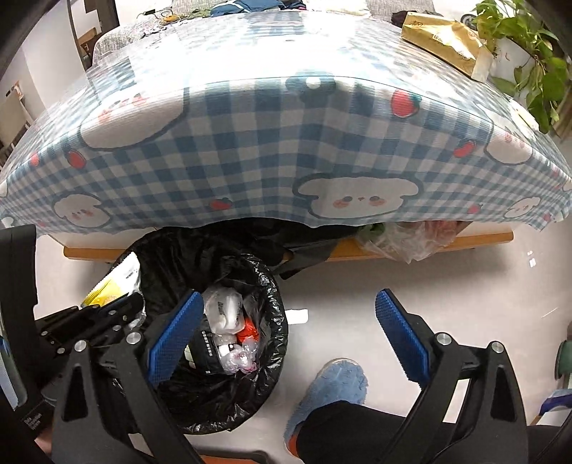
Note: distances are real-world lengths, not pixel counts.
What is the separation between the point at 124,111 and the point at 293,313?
0.480 meters

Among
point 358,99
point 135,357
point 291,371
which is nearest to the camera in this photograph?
point 135,357

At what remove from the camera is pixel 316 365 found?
0.426m

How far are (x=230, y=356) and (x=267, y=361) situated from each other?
0.184 metres

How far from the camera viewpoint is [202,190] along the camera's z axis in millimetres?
181

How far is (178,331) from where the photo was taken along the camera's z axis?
8.0 centimetres

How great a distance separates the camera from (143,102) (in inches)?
3.90

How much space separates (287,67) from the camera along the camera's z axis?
0.362 feet

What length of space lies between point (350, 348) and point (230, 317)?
286 mm

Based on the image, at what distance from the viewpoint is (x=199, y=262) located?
0.334 m

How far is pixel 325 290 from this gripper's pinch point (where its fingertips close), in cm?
40.1

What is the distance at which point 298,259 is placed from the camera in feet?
1.201

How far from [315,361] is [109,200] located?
482mm

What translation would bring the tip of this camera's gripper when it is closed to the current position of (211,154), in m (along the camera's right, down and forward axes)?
(-0.059, -0.093, 0.016)

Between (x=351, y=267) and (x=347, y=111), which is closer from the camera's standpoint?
(x=347, y=111)

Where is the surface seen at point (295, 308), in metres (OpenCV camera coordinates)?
(0.009, 0.176, 0.485)

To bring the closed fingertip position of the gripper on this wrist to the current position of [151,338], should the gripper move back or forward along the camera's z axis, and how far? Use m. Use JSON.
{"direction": "back", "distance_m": 0.063}

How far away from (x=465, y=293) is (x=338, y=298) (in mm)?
424

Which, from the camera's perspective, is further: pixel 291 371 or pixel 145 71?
pixel 291 371

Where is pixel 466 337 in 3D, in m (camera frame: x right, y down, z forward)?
(0.521, 0.314, 0.446)

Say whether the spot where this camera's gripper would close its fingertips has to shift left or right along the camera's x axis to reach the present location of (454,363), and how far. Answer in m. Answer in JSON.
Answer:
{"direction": "right", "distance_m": 0.054}

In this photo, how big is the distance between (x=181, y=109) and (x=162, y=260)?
26.5 centimetres

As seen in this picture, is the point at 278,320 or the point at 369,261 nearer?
the point at 278,320

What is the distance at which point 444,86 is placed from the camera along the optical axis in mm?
130

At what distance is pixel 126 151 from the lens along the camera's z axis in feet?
0.412

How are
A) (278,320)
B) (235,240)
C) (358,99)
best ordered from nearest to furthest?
1. (358,99)
2. (278,320)
3. (235,240)

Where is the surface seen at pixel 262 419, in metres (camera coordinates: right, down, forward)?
(-0.067, 0.431, 0.366)
